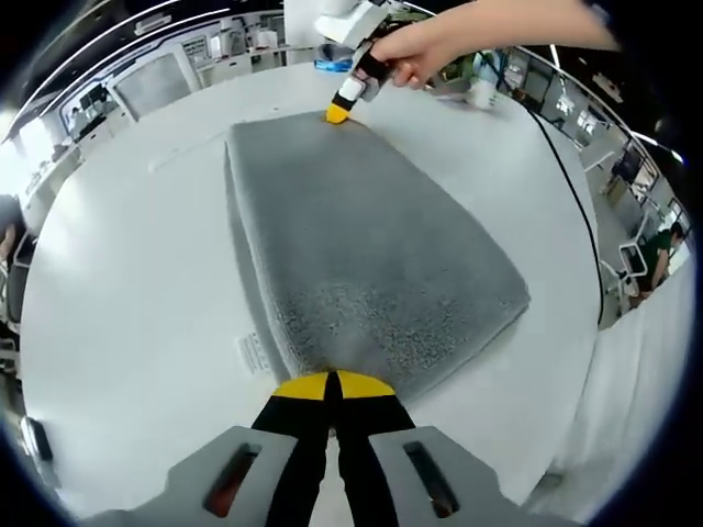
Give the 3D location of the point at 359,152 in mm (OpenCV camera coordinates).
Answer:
(18, -114, 211)

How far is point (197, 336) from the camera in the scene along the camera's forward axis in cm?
13.0

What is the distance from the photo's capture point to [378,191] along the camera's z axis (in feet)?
0.58

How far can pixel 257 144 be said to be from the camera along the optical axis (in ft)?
0.68

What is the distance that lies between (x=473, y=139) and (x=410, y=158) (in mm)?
191

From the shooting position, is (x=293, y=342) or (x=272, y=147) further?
(x=272, y=147)

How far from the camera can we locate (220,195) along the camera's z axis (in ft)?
0.67

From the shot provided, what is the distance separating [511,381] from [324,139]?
0.28m

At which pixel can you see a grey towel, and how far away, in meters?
(363, 264), 0.141 meters

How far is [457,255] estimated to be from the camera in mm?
148

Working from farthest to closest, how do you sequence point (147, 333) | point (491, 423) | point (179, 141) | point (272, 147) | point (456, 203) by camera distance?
1. point (179, 141)
2. point (272, 147)
3. point (456, 203)
4. point (147, 333)
5. point (491, 423)

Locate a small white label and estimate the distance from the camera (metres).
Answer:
(252, 351), 0.128 metres

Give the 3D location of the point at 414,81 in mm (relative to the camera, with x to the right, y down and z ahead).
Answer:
(79, -201, 184)

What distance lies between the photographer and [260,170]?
18.3 centimetres

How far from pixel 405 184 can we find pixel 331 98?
1.107 ft

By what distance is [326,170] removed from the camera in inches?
7.44

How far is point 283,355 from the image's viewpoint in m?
0.11

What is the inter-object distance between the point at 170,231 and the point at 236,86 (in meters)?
0.65

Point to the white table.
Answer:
(132, 275)

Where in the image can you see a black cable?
[576, 198]

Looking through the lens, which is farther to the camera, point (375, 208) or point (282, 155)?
point (282, 155)
